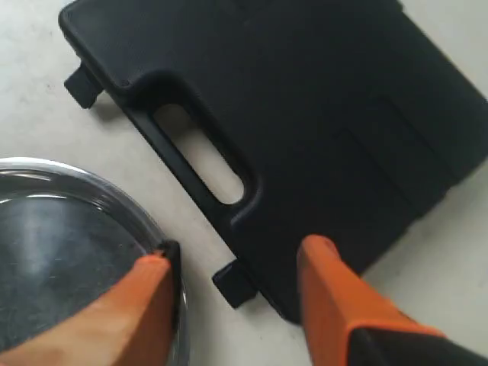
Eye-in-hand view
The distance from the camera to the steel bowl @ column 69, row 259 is two hundred eighty-four millimetres.
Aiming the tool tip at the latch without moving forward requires three millimetres left and ninety-five millimetres down.
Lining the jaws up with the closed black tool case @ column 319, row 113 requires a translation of fifty-five millimetres right and sixteen millimetres up.
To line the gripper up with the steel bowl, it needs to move one hundred twenty-seven millimetres left.
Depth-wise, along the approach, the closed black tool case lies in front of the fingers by one hundred fifty-three millimetres.
